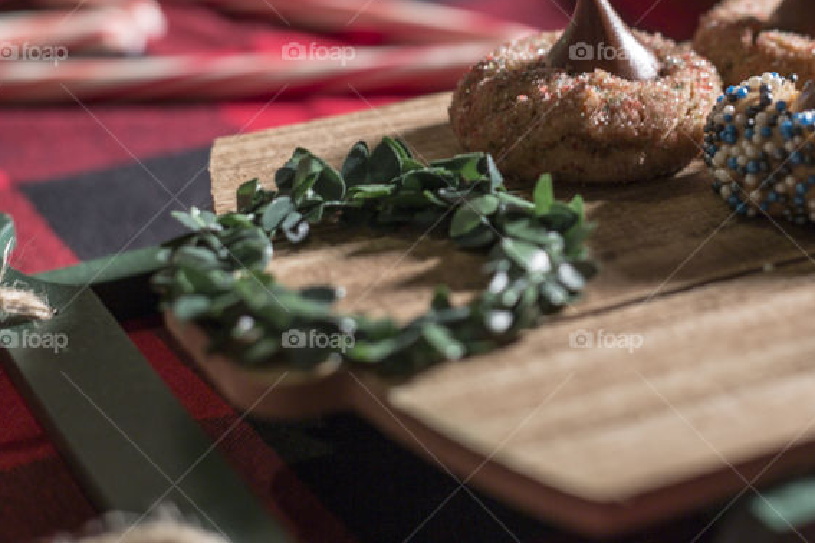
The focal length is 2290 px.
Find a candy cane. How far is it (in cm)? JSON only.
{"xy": [138, 22], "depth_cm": 56.8}
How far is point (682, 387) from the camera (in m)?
0.334
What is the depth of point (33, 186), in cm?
49.0
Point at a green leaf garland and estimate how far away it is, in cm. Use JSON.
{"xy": [377, 198], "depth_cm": 38.2}
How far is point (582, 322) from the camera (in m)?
0.351
